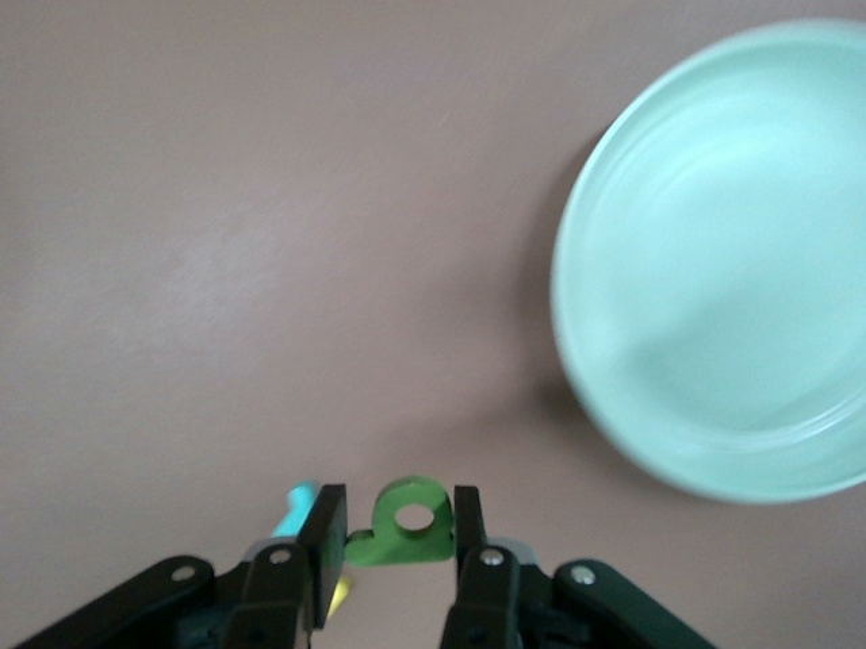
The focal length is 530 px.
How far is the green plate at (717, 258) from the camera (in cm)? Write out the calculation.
Real size ≈ 19.2 cm
Edges: (708, 47), (708, 495)
Apparent size = 495 - 47 = 448 px
Distance from the camera = focal length × real size / apparent size = 530 × 19.2 / 448 = 22.7 cm
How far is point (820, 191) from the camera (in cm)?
23.6
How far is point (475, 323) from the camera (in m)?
0.249
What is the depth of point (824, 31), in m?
0.211
